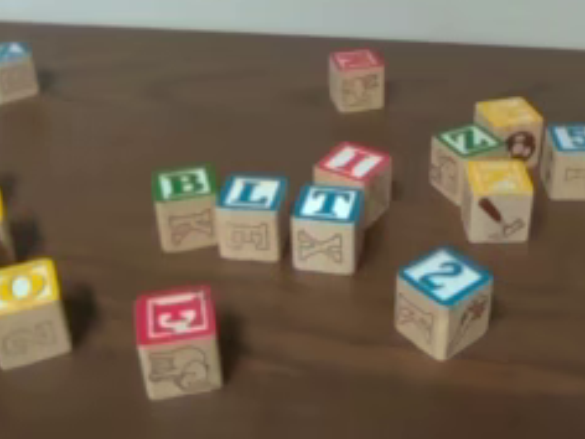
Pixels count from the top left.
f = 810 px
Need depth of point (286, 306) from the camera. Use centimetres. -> about 36.9 centimetres
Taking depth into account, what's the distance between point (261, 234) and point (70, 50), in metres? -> about 0.309 metres
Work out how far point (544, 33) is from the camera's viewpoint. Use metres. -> about 0.587 metres
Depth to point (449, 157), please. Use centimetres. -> about 41.8 centimetres
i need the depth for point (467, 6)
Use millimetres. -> about 586 millimetres
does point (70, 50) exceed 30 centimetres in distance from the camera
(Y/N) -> Y
